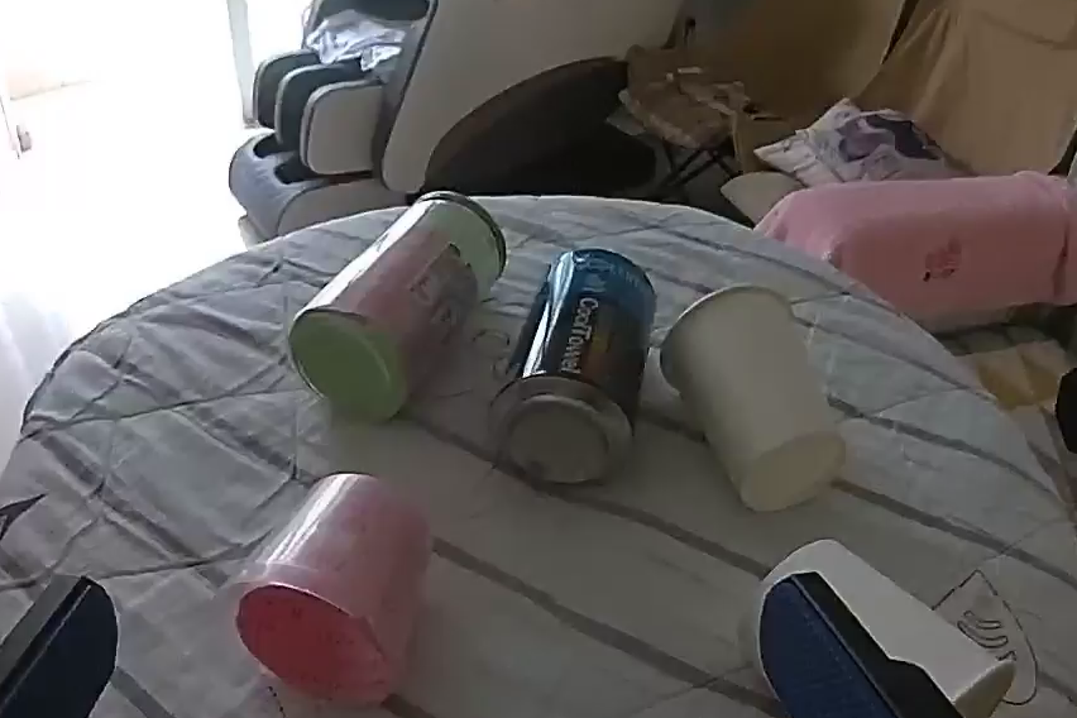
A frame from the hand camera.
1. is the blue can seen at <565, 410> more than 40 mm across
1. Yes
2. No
1
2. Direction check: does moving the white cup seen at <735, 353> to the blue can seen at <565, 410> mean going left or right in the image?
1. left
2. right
1
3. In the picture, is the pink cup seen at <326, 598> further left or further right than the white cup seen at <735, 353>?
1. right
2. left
2
